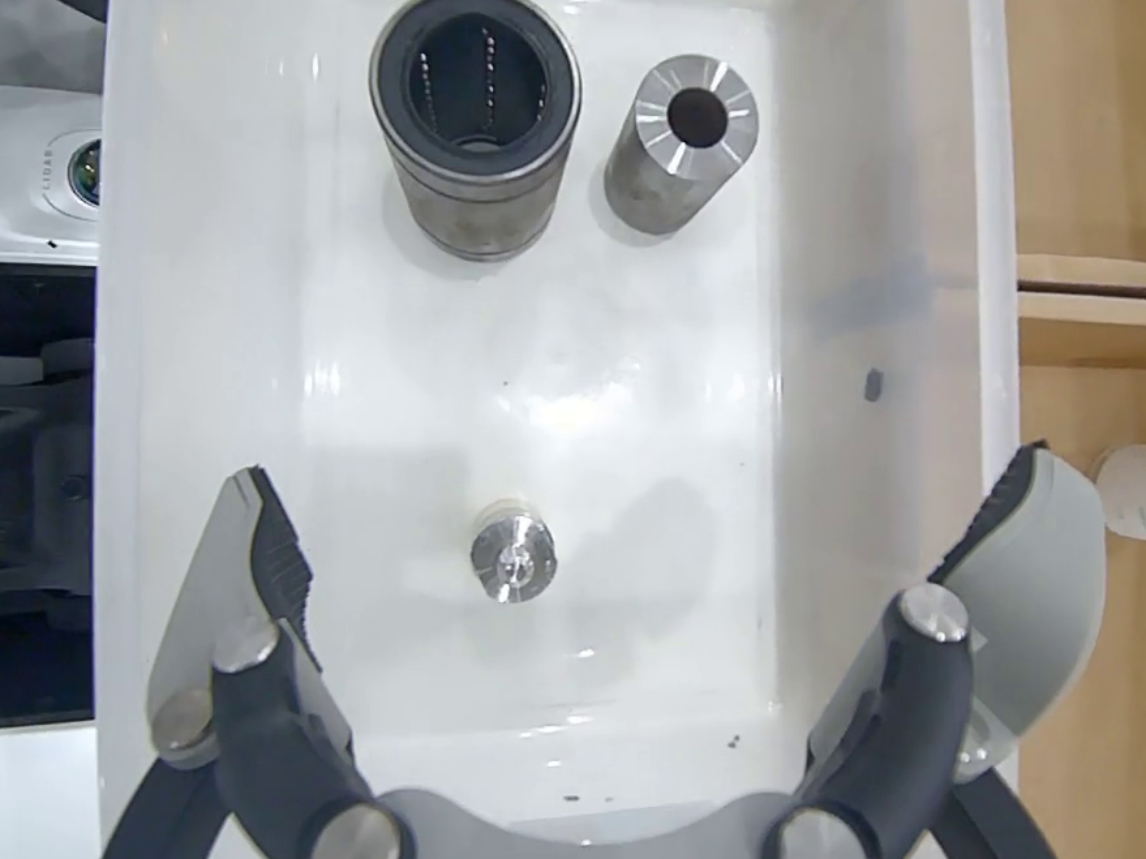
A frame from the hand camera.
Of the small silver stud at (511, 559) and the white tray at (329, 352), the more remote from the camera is the white tray.
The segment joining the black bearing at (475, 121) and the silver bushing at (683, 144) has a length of 6.4 cm.
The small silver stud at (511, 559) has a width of 2.3 cm.
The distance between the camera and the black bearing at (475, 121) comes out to 18.7 cm.
